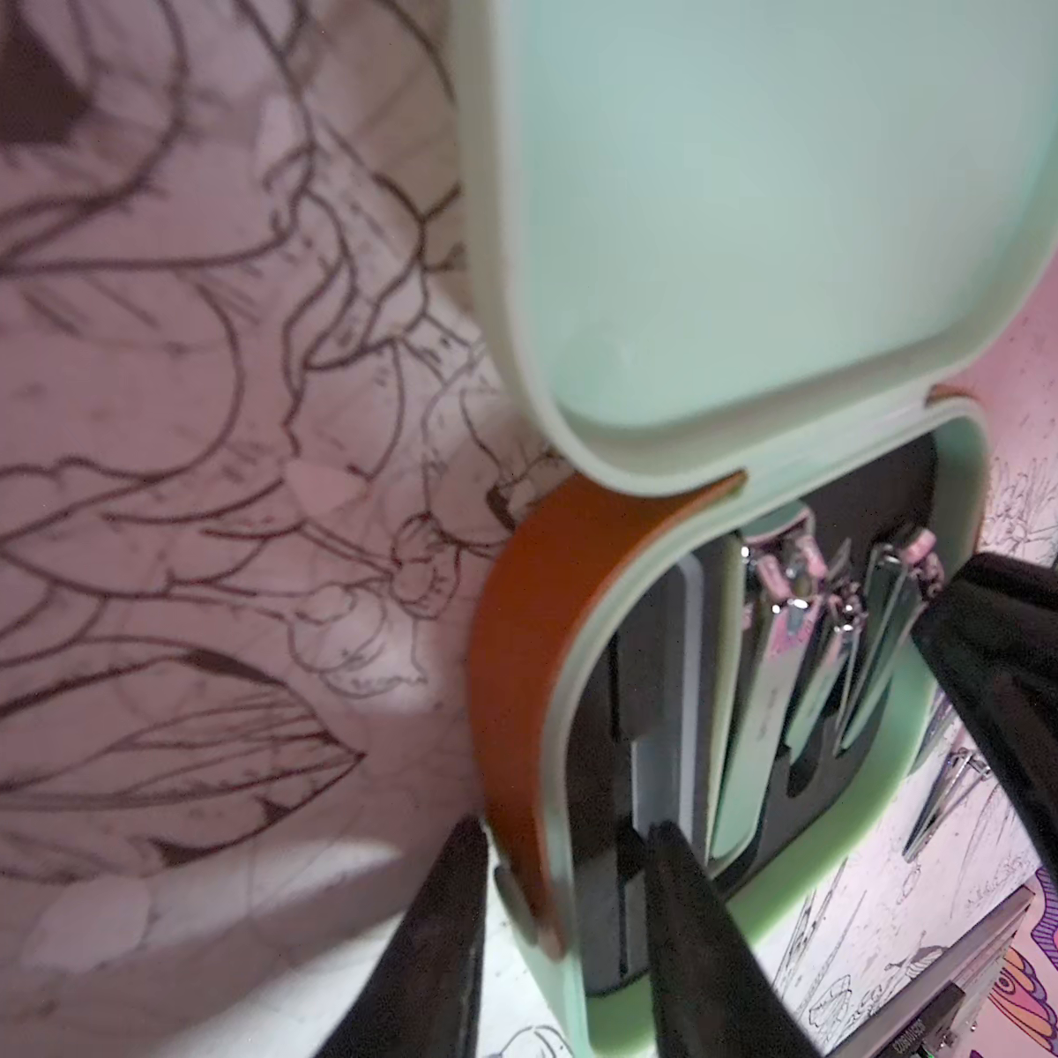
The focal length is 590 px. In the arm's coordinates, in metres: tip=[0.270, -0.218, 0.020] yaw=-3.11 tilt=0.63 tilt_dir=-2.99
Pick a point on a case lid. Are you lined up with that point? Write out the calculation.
Case lid: pixel (771, 196)
Spot straight below the gripper: (569, 854)
Gap right in the image ≈ 0.015 m
Gap up in the image ≈ 0.088 m
Image right, in the arm's axes = (cos(yaw), sin(yaw)) = (cos(-3.11), sin(-3.11)) = (-1.000, -0.032)
Image up, in the arm's axes = (-sin(yaw), cos(yaw)) = (0.032, -1.000)
Move = gap right × image right + gap up × image up = 0.015 × (-1.000, -0.032) + 0.088 × (0.032, -1.000) = (-0.012, -0.088) m
New position = tip + move = (0.270, -0.218) + (-0.012, -0.088) = (0.258, -0.306) m
Distance to move = √((-0.012)² + (-0.088)²) = 0.089 m
Lined up (within 0.02 m)? 0.089 ≥ 0.02, so no
